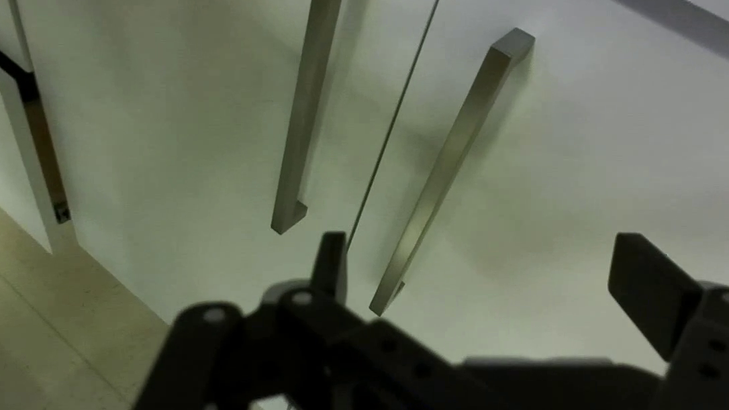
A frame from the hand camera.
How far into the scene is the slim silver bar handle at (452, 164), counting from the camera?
28.0 cm
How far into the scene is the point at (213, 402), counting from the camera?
9.0 cm
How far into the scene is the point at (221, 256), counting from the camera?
59.9 cm
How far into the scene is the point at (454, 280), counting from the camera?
38.0 cm
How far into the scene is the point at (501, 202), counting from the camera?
31.3 cm
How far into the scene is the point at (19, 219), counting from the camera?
89.1 cm
